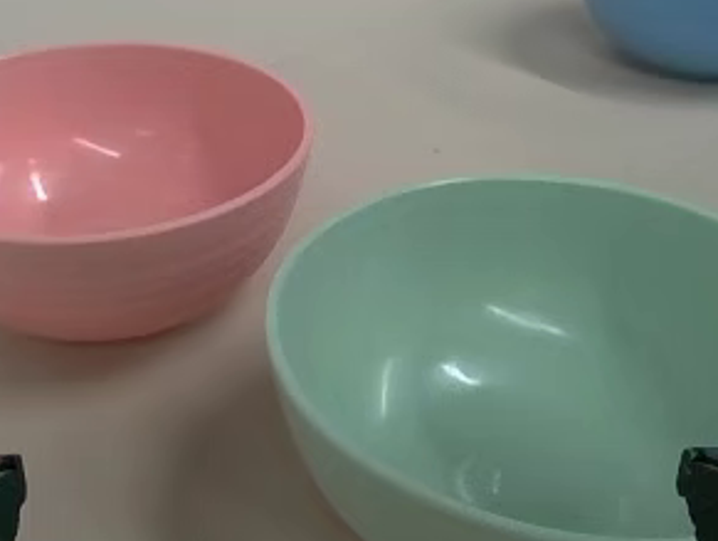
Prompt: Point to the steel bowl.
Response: I don't see a steel bowl.

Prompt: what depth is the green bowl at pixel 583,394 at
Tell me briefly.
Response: The camera is 26.5 cm from the green bowl at pixel 583,394.

